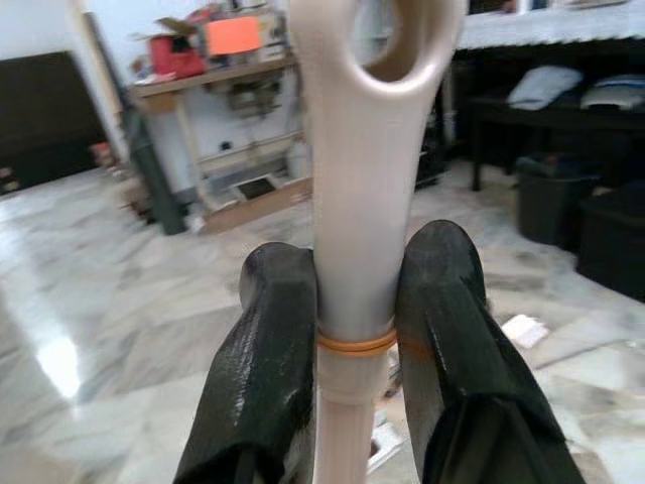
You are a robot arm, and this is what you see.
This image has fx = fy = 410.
Which is farther from the spot the photo was taken from, point column 362, row 294 or point column 591, row 433?
point column 591, row 433
Which is farther from the spot the photo was taken from, point column 628, row 397 or point column 372, row 230?
point column 628, row 397
Which is farther from the spot the photo was taken from, point column 327, row 469 or point column 553, row 326?
point column 553, row 326
Judge whether point column 369, row 126 lies more than 40 mm away from the camera. (yes/no)
yes
